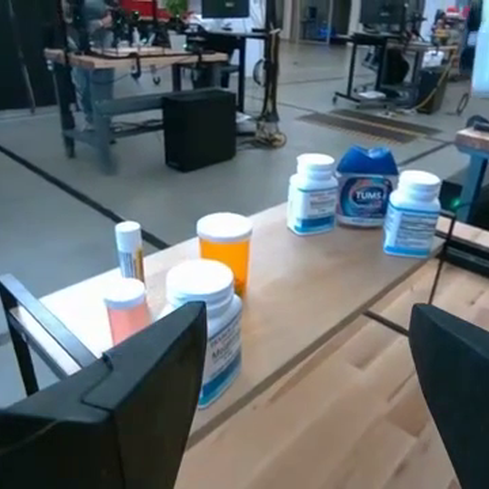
Name the side of the blue bottle seen at x=366, y=174 where the white cap seen at x=224, y=226 is, right or left.
left
If this photo were mirrored top-to-bottom, would the white-capped bottle seen at x=414, y=204 appear on the right or left of the white cap seen at x=224, y=226?
right
